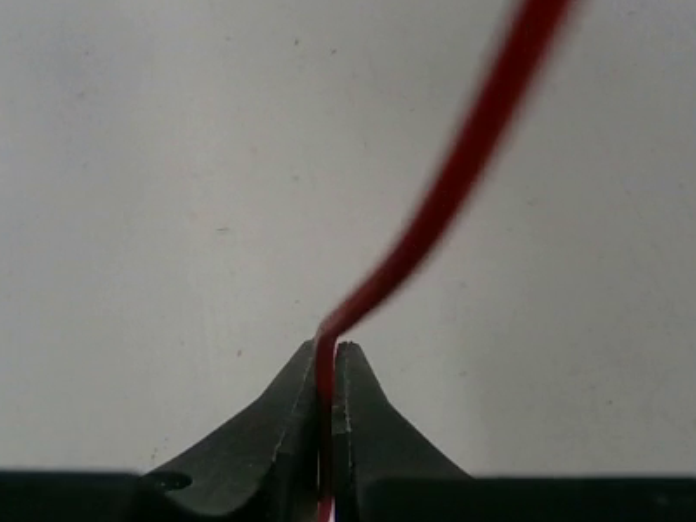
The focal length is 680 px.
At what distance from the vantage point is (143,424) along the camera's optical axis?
29.9cm

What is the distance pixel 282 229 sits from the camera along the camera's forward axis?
0.335 m

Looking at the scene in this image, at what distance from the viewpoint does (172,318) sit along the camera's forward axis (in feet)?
1.058

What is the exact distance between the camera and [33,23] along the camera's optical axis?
1.478 ft

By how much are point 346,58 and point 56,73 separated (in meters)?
0.183

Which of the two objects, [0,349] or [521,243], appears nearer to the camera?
[521,243]

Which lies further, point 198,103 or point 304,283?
point 198,103

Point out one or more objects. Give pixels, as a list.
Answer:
- cable (499, 84)

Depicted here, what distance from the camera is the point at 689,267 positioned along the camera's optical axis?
285 mm

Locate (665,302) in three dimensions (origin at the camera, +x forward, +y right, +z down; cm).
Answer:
(28.0, 13.3, 1.7)

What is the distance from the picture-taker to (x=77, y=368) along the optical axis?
0.319 m

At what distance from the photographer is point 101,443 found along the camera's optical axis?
299 mm

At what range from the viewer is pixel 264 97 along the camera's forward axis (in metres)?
0.378

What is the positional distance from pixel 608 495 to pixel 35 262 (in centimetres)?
36.5

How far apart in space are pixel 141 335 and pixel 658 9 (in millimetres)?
311

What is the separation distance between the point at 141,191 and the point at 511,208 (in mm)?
192

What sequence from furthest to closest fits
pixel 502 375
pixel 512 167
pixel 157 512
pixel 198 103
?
pixel 198 103 → pixel 512 167 → pixel 502 375 → pixel 157 512

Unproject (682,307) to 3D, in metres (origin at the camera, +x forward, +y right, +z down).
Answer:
(0.277, 0.139, 0.019)
